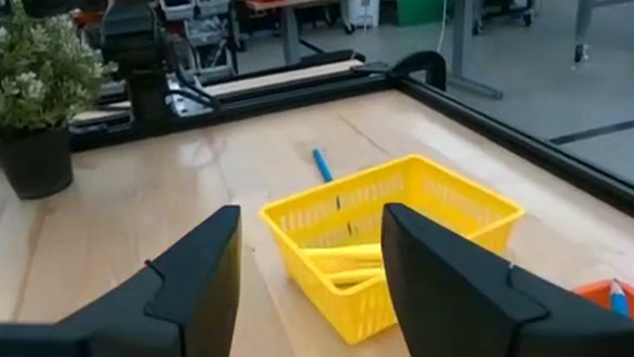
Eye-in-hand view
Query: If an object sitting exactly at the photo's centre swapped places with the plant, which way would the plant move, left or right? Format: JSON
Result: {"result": "right"}
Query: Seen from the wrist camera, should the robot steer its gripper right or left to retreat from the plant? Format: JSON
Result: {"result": "right"}
